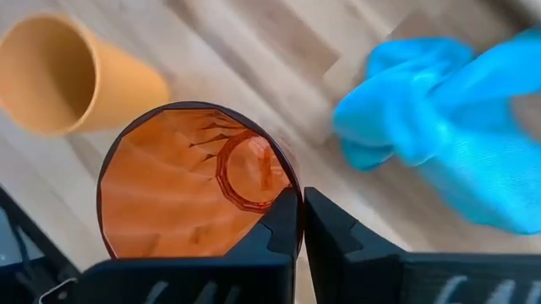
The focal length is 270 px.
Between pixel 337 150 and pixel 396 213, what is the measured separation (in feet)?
0.290

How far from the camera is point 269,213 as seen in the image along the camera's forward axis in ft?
0.265

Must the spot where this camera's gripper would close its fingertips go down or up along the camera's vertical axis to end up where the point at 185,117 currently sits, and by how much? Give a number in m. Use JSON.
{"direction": "up", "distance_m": 0.035}

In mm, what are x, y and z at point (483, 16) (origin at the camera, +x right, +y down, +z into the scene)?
(197, -131, 259)

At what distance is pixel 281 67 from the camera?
291 mm

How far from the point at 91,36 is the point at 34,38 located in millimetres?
46

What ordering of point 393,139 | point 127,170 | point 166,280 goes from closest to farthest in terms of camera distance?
1. point 166,280
2. point 127,170
3. point 393,139

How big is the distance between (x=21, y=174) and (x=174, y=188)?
1.164 feet

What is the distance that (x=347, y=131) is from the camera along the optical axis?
0.839ft

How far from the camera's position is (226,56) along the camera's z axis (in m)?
0.299

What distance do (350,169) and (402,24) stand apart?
0.503 ft

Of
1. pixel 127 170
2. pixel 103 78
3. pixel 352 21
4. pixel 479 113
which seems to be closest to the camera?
pixel 127 170

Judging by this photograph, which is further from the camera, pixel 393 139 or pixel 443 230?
pixel 443 230

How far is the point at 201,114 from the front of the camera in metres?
0.127

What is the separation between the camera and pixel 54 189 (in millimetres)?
345

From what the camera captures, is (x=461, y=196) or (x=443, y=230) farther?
(x=443, y=230)

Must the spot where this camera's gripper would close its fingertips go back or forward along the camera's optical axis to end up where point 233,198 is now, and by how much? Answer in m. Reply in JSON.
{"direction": "forward", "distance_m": 0.029}

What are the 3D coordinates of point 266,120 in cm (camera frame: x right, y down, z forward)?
(-1.0, -3.6, 29.7)

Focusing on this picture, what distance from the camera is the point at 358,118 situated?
0.239m

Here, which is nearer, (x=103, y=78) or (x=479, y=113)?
(x=103, y=78)

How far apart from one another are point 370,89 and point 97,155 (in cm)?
32.0

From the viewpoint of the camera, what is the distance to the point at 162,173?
0.132m

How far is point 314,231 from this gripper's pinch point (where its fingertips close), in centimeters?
2.7

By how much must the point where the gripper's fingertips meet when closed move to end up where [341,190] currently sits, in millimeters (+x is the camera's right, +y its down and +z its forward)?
(58, 21, 181)

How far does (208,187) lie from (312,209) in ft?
0.229

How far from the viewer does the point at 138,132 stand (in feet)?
0.405

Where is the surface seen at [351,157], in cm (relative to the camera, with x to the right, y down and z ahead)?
(7.4, 0.4, 26.9)
